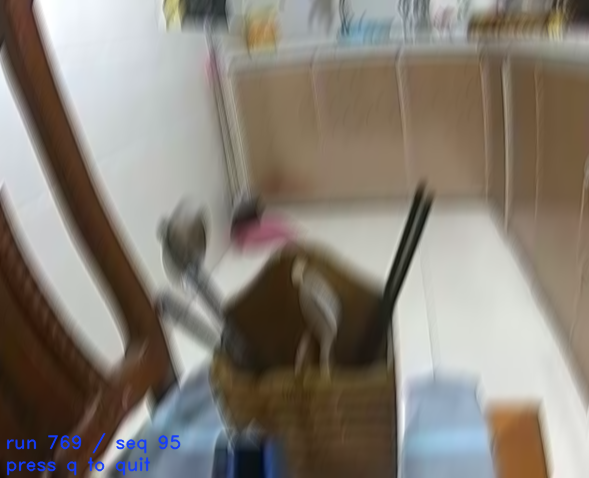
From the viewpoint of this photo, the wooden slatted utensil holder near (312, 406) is 0.37 m away.
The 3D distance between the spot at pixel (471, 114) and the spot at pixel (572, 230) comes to 1.12 m.
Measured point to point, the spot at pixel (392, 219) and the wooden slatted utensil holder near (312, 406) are 1.89 m apart.
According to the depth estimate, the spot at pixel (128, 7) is 1.35 m from the camera.
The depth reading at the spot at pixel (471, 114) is 2.11 m.
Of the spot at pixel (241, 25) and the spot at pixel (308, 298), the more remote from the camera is the spot at pixel (241, 25).
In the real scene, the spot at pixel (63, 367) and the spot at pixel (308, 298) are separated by 0.22 m, point to point.
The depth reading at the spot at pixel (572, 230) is 1.13 m.
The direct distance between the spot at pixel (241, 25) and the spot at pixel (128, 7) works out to 1.30 m.
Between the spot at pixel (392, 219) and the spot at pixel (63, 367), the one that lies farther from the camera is the spot at pixel (392, 219).
